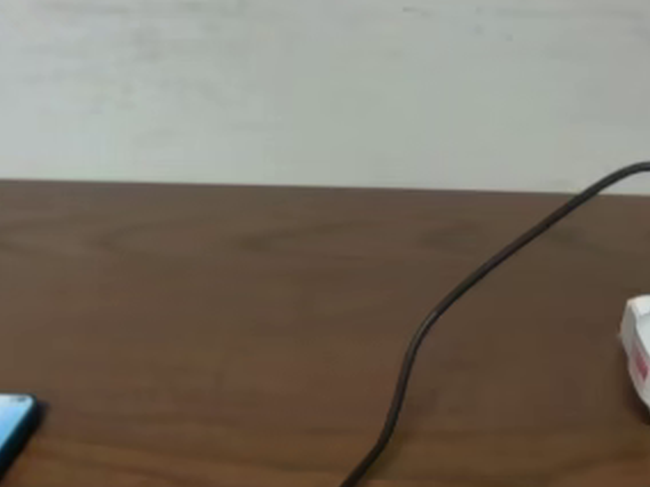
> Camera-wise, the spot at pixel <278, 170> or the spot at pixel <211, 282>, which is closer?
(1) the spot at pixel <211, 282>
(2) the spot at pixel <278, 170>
(1) the spot at pixel <211, 282>
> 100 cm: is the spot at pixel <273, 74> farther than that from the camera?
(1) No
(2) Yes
(1) No
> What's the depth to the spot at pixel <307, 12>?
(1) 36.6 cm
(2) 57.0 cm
(2) 57.0 cm
